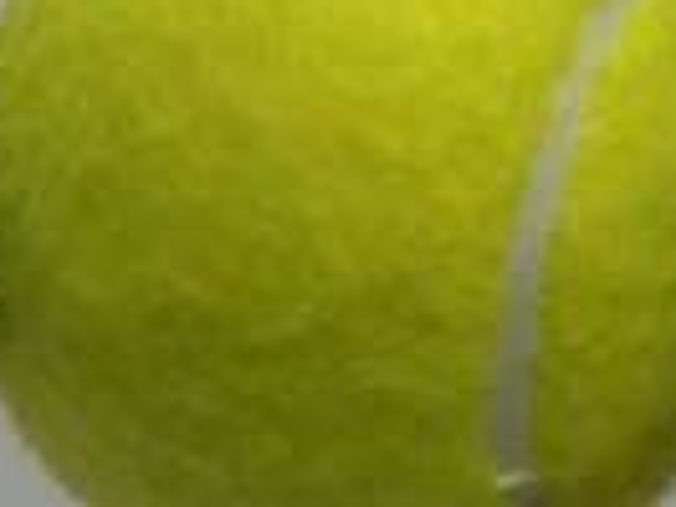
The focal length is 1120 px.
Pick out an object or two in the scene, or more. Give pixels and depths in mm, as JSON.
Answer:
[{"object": "held tennis ball", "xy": [361, 171], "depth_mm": 75}]

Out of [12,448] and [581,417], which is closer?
[581,417]

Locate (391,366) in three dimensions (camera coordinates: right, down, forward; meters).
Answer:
(0.004, 0.008, 0.078)

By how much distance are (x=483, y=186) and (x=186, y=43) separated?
0.076 ft

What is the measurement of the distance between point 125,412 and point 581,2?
0.149 feet

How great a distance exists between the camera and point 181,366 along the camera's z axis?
0.265ft

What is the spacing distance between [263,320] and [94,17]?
0.086 ft

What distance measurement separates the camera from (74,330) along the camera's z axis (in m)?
0.084

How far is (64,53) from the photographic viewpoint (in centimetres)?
8.4

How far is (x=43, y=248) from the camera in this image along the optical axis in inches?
3.33

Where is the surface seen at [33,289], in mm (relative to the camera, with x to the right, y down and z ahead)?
(-24, 3, 86)

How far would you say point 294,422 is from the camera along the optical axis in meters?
0.081

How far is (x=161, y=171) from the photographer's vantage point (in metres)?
0.078

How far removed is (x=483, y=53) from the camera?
7.7 centimetres

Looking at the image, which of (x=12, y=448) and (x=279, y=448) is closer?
(x=279, y=448)

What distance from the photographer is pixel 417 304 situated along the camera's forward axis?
0.077 metres

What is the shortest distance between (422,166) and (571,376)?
0.019 metres
